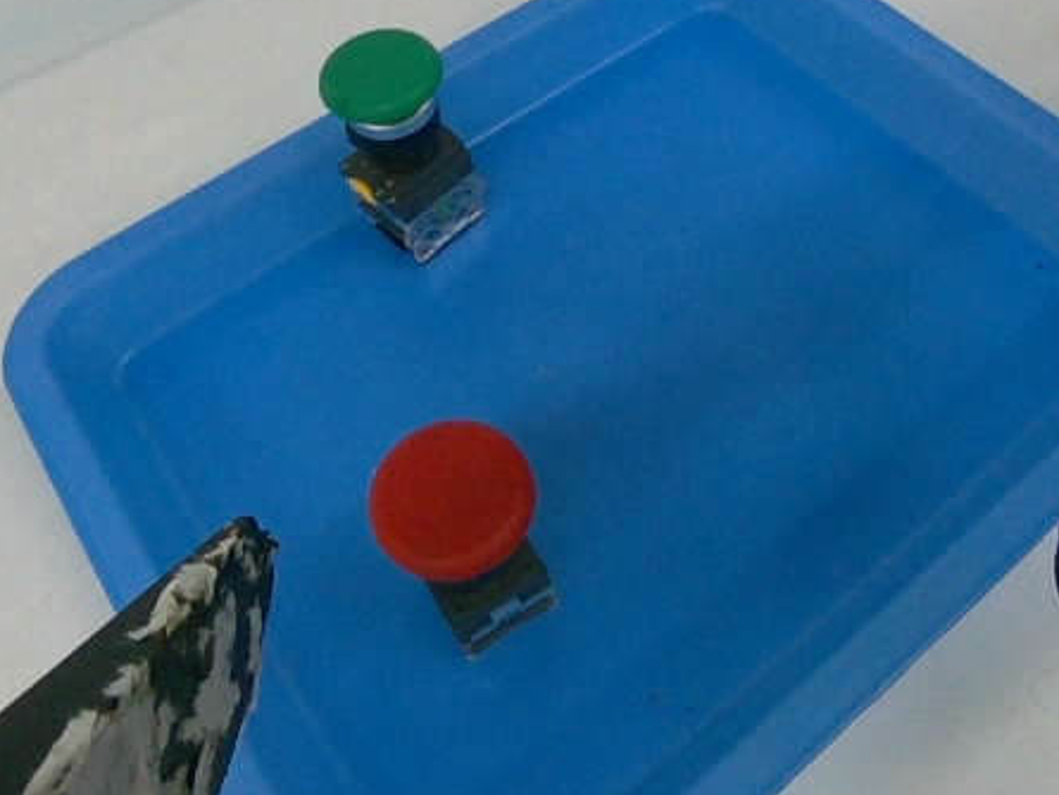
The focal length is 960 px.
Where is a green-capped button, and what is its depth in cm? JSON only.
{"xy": [379, 79], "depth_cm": 28.6}
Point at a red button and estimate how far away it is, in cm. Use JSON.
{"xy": [453, 491], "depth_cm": 21.7}
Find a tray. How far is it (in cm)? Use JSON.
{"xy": [781, 277], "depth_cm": 33.1}
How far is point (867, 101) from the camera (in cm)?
36.8
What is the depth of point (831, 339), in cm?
31.7
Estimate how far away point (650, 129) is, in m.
0.371
